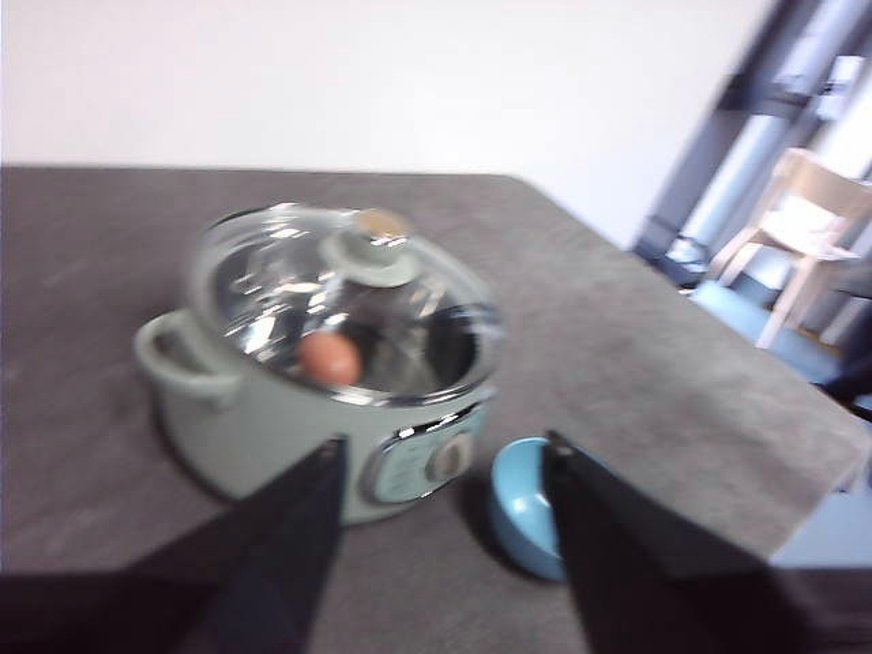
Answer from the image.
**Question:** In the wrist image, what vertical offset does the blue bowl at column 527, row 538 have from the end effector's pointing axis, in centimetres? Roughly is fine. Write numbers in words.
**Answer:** down by twenty-two centimetres

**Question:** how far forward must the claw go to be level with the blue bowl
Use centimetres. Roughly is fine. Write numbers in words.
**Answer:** twenty-five centimetres

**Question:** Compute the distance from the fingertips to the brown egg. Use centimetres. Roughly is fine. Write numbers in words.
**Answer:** thirty-five centimetres

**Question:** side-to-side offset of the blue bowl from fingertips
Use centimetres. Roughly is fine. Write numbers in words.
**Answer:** right by six centimetres

